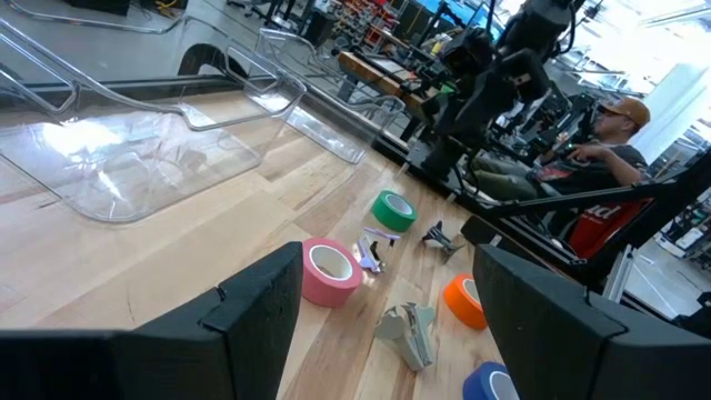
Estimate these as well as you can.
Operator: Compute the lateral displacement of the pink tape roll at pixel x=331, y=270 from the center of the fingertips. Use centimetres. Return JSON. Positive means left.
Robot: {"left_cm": 3.5}
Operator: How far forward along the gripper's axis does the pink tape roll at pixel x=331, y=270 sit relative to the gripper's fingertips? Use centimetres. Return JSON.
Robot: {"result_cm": 19.0}
